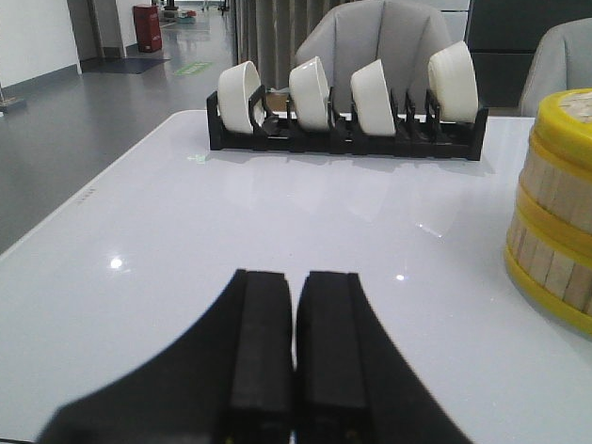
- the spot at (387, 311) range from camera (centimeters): 38.0
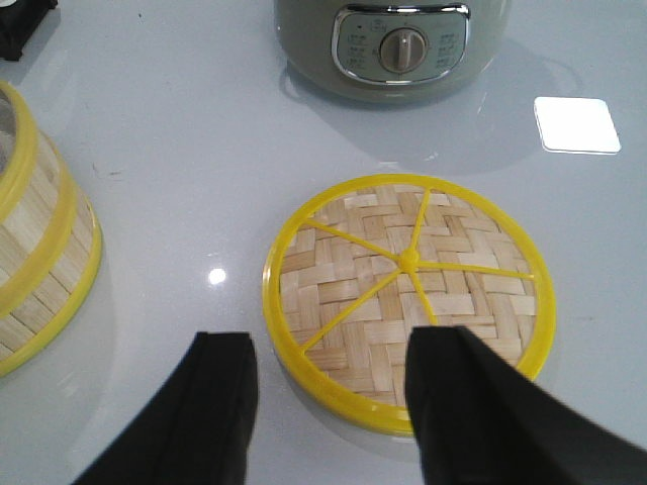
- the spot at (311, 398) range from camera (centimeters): 35.6
